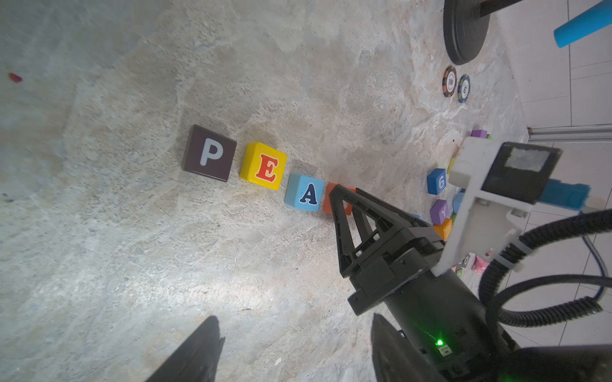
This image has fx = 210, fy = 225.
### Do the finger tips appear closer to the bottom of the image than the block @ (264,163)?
yes

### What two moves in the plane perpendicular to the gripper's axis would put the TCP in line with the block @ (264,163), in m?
0.025 metres left, 0.037 metres up

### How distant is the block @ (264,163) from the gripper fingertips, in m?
0.106 metres

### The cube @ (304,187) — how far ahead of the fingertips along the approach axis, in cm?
11.4 centimetres

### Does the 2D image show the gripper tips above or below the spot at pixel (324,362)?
above

